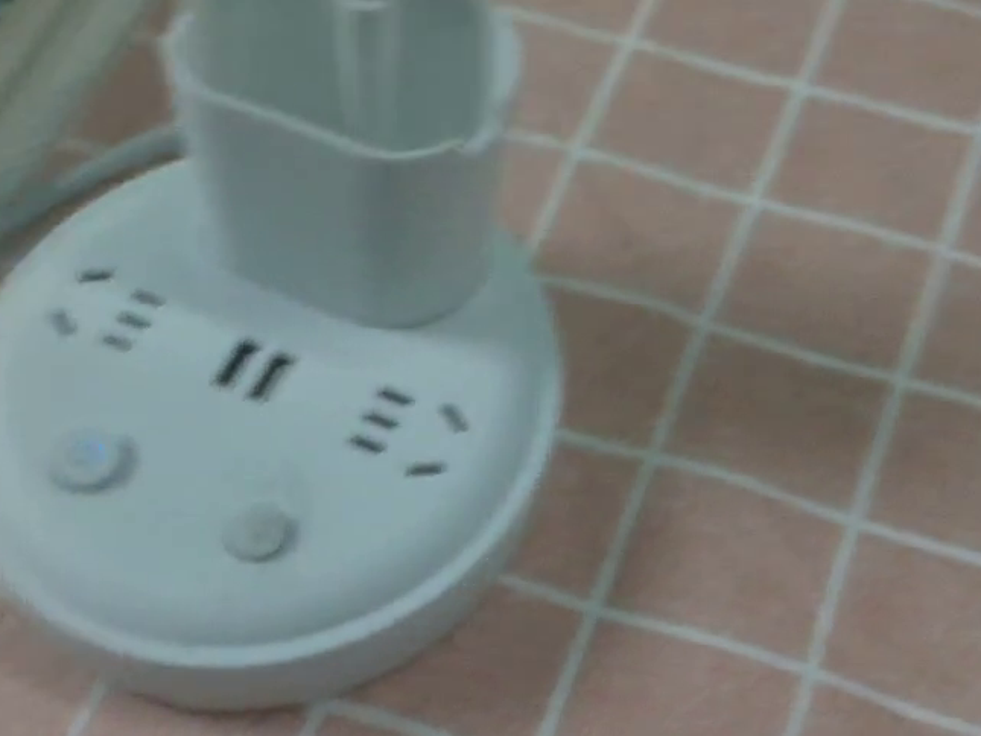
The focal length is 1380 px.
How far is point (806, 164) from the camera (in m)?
0.365
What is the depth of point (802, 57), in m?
0.381
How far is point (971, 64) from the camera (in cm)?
37.8
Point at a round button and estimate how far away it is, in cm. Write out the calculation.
Location: (93, 453)
Edge pixels: (49, 461), (131, 461)
Span in the image = 131 − 49 = 82 px
Actual span ≈ 1.7 cm
Depth = focal length × actual span ÷ span in the image = 1380 × 1.7 ÷ 82 = 28.6 cm
